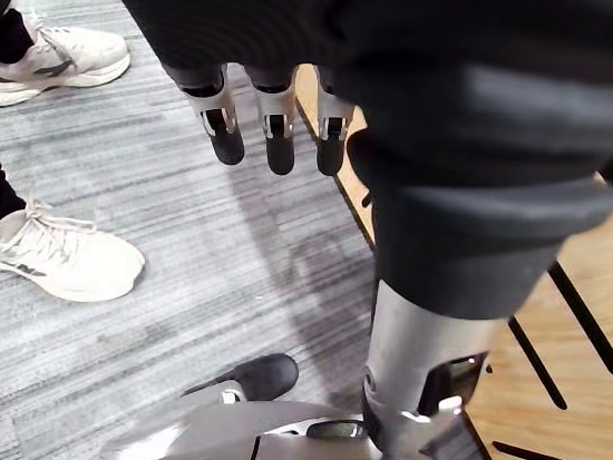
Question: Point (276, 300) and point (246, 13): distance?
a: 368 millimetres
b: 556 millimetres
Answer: b

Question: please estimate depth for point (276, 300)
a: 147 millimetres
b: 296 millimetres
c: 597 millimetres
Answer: c

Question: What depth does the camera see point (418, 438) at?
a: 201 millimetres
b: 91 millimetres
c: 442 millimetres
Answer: b

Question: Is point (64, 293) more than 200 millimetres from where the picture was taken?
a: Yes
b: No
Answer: a

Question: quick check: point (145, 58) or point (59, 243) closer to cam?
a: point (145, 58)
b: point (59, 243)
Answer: b

